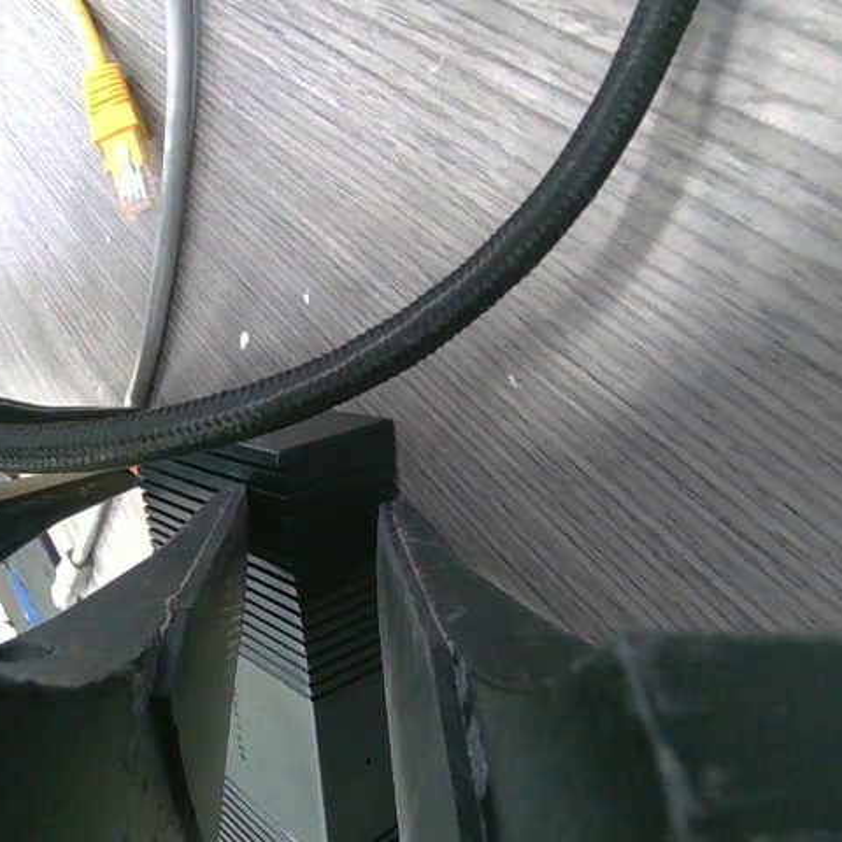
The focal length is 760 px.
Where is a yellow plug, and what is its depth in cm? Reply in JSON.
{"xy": [118, 132], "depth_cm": 20.0}
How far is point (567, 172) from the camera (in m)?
0.090
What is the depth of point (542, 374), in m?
0.121
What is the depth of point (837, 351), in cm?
8.8
